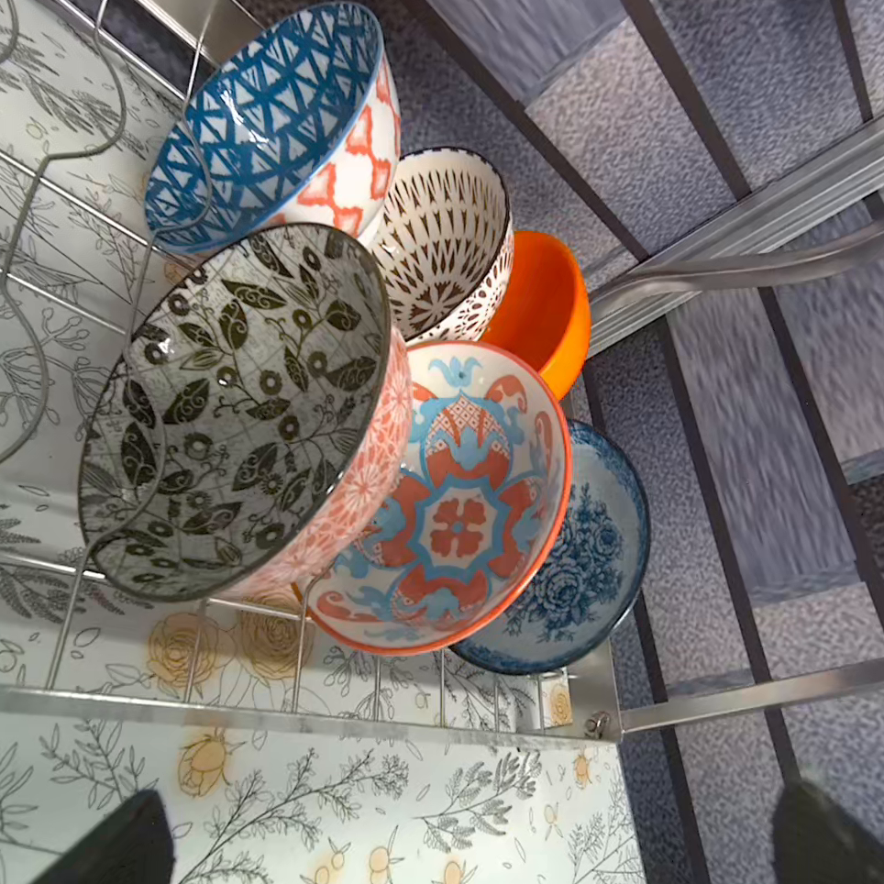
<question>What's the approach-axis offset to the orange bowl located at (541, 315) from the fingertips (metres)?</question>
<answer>About 0.291 metres along the axis.</answer>
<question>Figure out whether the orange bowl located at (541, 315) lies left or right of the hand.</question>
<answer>That's right.</answer>
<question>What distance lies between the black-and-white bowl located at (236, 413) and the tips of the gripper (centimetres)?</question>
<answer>The gap is 16.7 centimetres.</answer>
